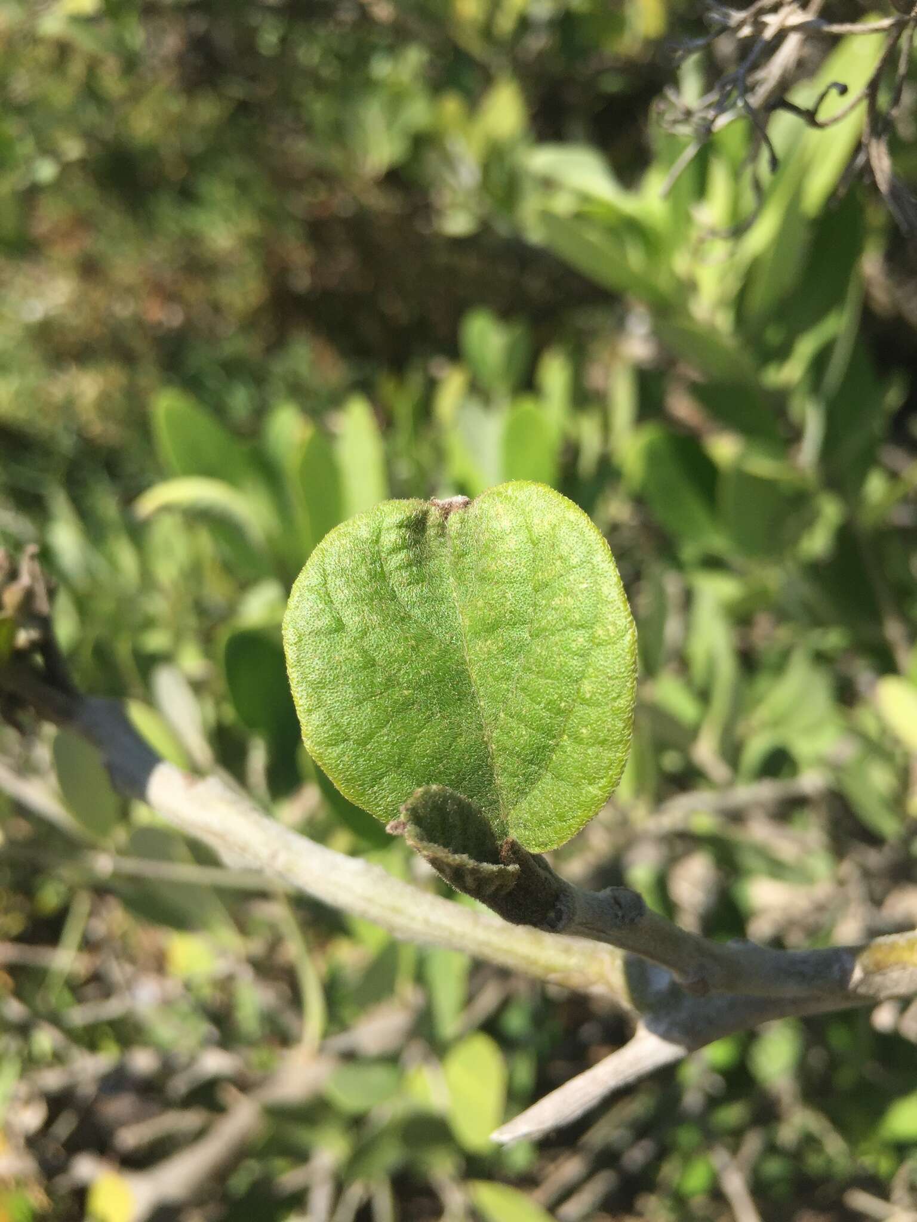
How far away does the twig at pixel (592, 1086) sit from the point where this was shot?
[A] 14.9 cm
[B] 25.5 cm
[A] 14.9 cm

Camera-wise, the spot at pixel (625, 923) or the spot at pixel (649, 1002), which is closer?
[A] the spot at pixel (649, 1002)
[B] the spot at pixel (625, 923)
[B] the spot at pixel (625, 923)

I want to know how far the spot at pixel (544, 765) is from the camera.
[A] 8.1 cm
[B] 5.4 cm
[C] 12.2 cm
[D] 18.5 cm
[C] 12.2 cm

